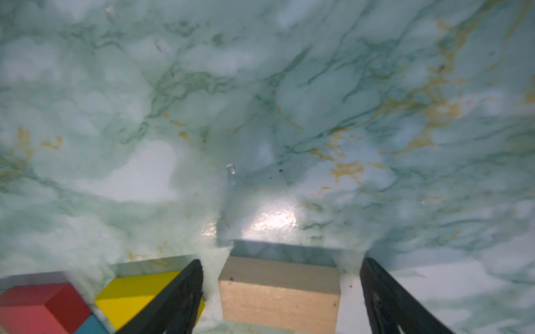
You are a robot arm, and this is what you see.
how far the plain wood block seen at (279, 292) from gripper fingers
I need it in centimeters. Digits only. Answer: 0.9
